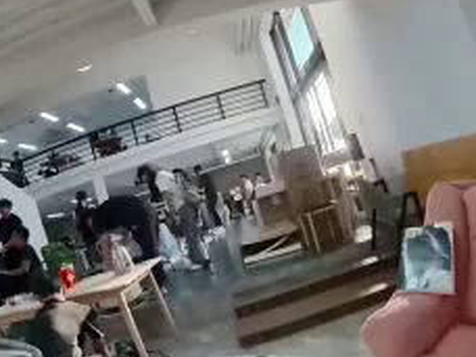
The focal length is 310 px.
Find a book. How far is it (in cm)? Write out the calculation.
Position in the image: (433, 262)
Edge pixels: (401, 258), (454, 258)
Apparent size = 454 − 401 = 53 px
Physical size ≈ 17.0 cm
Depth = focal length × physical size ÷ apparent size = 310 × 17.0 ÷ 53 = 99.4 cm
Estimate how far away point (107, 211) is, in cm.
236.0
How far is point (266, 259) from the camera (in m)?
3.36
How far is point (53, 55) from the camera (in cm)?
237.0
